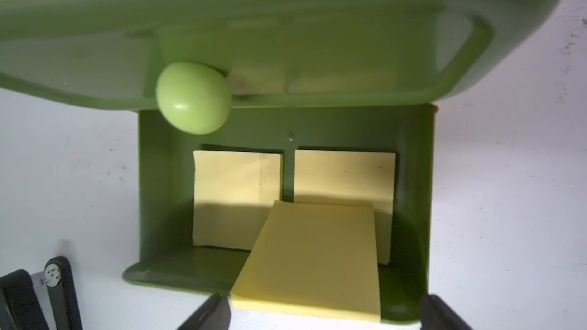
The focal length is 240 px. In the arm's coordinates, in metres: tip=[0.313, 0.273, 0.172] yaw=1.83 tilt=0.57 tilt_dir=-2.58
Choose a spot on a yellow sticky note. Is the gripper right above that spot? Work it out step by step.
Yellow sticky note: pixel (317, 241)
Where the gripper would land: (348, 235)
Gap right in the image ≈ -0.013 m
Gap up in the image ≈ 0.012 m (measured parallel to the ground, though from here the point appears below the landing spot)
Image right, in the arm's axes = (cos(yaw), sin(yaw)) = (cos(1.83), sin(1.83)) = (-0.256, 0.967)
Image up, in the arm's axes = (-sin(yaw), cos(yaw)) = (-0.967, -0.256)
Move = gap right × image right + gap up × image up = -0.013 × (-0.256, 0.967) + 0.012 × (-0.967, -0.256) = (-0.008, -0.016) m
New position = tip + move = (0.313, 0.273) + (-0.008, -0.016) = (0.305, 0.257) m
Length of the move = √((-0.008)² + (-0.016)²) = 0.018 m
Lined up (within 0.02 m)? 0.018 < 0.02, so yes
